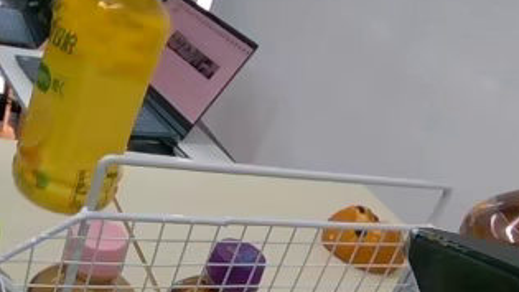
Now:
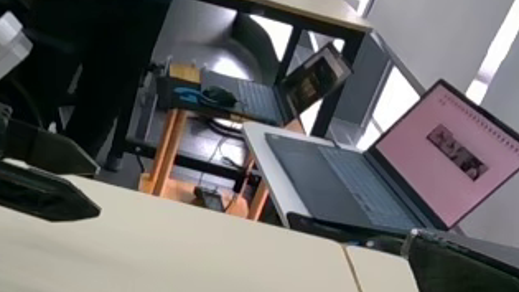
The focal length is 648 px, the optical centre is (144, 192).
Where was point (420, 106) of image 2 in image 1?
hidden
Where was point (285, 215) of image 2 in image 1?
hidden
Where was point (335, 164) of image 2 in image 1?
hidden
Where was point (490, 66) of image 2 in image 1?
out of view
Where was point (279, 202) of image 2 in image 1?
hidden
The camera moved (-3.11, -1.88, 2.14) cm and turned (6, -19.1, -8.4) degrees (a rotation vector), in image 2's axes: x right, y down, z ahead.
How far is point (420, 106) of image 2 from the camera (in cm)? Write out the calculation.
Same point in image 1: hidden, so can't triangulate
Depth ≈ 124.3 cm
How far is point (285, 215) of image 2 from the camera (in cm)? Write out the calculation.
Same point in image 1: hidden, so can't triangulate
Depth ≈ 99.4 cm
